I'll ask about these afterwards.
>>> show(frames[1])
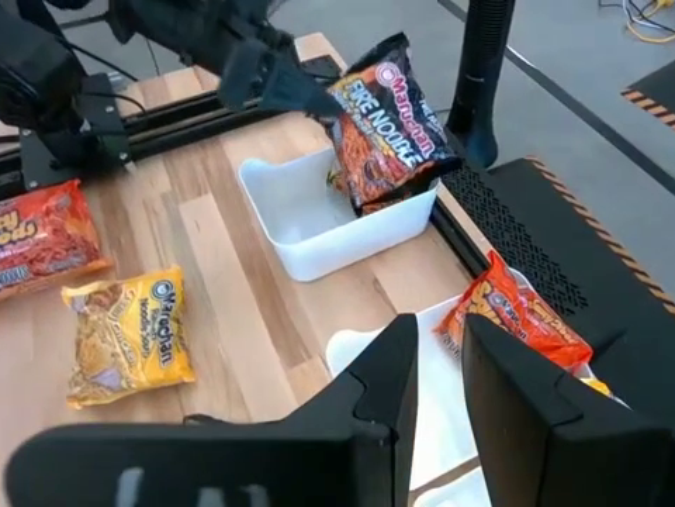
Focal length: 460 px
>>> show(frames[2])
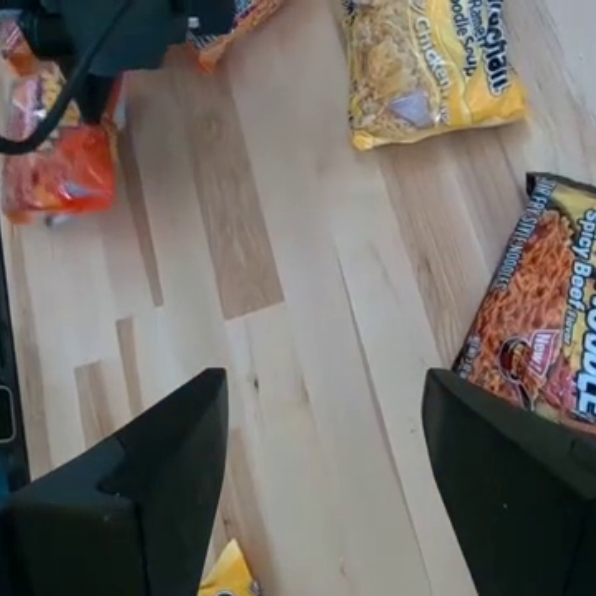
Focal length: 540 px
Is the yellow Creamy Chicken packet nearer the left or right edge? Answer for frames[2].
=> right
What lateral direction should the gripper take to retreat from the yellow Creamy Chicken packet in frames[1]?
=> right
